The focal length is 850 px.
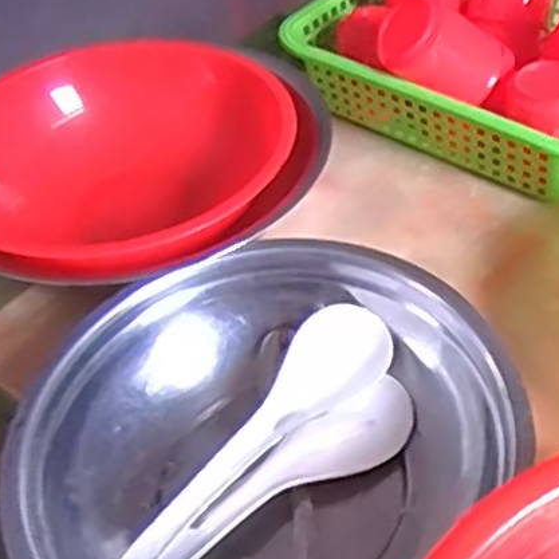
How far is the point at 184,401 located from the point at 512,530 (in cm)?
22.7

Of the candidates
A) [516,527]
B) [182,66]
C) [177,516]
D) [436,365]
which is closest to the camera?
[516,527]

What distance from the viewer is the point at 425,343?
515 millimetres

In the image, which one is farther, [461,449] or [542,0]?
[542,0]

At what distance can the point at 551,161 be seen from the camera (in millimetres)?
595

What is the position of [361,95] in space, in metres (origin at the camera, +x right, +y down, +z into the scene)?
(0.069, -0.154, 0.698)

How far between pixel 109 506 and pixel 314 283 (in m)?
0.176

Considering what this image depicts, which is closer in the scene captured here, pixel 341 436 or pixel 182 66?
pixel 341 436

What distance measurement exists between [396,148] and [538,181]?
0.450 feet

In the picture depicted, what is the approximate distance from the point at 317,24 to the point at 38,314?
1.112ft

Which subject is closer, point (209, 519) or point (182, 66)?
point (209, 519)

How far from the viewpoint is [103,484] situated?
494 mm

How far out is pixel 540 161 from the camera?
605 mm

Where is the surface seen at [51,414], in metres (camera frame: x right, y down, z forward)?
(-0.122, 0.072, 0.486)

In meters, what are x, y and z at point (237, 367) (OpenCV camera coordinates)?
(-0.025, 0.055, 0.546)

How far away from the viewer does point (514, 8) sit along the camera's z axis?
0.699 metres

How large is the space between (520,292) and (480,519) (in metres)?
0.248

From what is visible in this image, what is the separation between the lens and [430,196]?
666 millimetres

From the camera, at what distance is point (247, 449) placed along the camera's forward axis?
0.481m

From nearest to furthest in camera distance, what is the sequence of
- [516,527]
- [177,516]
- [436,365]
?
[516,527]
[177,516]
[436,365]

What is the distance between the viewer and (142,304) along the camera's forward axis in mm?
528

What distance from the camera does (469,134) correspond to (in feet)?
2.079

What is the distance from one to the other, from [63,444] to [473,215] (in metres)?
0.338
